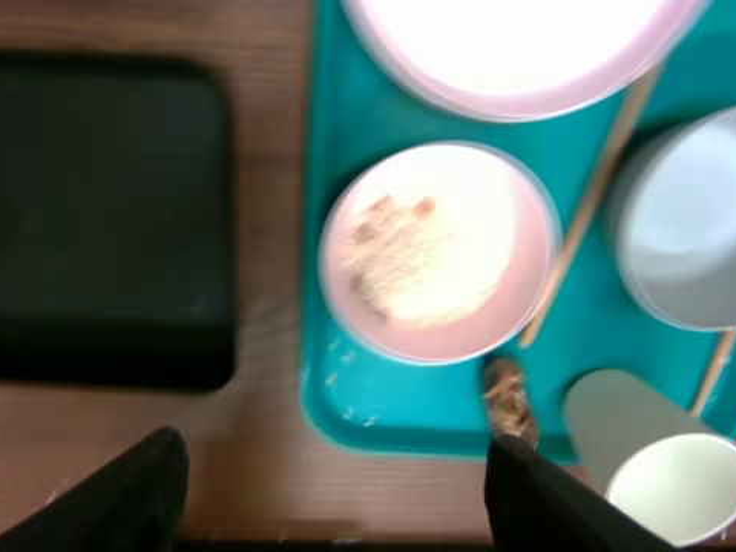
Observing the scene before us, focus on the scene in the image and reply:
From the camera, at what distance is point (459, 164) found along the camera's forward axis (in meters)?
0.276

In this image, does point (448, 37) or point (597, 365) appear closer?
point (448, 37)

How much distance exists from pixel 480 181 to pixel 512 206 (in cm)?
2.4

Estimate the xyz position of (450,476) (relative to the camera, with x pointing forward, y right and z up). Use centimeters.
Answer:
(37.2, 6.0, -14.8)

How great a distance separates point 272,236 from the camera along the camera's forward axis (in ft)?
0.988

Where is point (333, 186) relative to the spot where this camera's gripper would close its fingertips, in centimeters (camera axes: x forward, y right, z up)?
(19.4, -1.4, 8.6)

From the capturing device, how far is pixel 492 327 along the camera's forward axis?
295 mm

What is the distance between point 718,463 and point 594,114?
0.200 m

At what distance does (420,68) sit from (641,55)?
112 millimetres

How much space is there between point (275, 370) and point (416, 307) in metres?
0.108

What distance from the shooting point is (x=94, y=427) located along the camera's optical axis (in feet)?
1.116

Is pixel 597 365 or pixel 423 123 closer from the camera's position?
pixel 423 123

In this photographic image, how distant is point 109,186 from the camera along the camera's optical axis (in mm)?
281

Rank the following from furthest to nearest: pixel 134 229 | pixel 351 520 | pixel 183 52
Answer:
pixel 351 520
pixel 134 229
pixel 183 52

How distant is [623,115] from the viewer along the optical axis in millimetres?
284

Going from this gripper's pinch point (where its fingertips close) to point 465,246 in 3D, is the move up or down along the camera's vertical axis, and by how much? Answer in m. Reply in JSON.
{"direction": "up", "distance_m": 0.052}

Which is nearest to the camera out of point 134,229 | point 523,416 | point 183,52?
point 183,52

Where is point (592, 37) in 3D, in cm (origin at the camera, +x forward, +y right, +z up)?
(26.7, 11.8, 12.5)

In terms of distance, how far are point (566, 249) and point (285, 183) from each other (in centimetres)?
17.4

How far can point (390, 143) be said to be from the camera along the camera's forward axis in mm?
284

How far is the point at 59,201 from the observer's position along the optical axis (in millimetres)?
281

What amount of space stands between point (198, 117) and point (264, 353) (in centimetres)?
15.3

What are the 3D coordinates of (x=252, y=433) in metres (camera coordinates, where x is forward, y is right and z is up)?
(0.349, -0.083, -0.112)

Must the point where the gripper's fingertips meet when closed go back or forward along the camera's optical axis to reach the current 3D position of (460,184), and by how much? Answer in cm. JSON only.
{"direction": "forward", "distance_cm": 18.7}

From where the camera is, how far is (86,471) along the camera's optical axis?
353mm

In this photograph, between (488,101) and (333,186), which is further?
(333,186)

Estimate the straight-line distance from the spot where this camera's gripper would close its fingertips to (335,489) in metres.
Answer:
0.304
